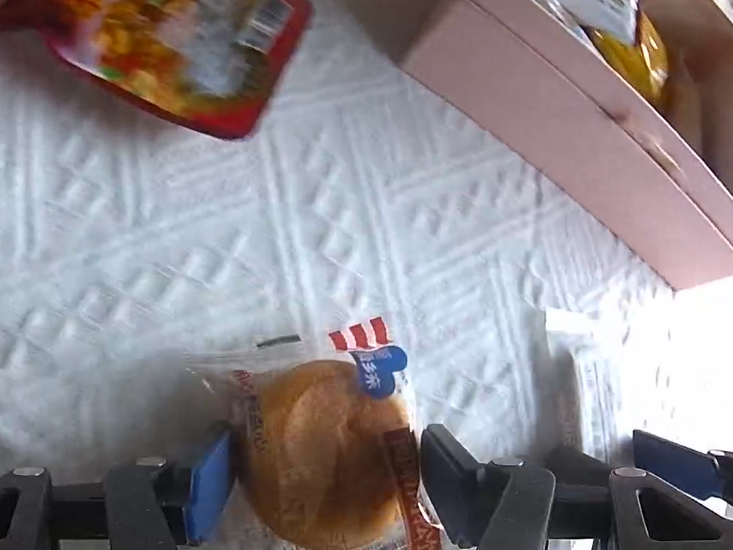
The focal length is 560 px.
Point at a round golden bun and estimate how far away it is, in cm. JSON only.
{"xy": [321, 485], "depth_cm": 12.7}
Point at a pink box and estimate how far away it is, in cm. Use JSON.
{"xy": [492, 52], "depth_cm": 20.1}
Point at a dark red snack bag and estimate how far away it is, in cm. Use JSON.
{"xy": [187, 34], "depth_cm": 18.0}
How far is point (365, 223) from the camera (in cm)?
20.6
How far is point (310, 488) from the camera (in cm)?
12.6
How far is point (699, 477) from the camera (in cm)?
19.2
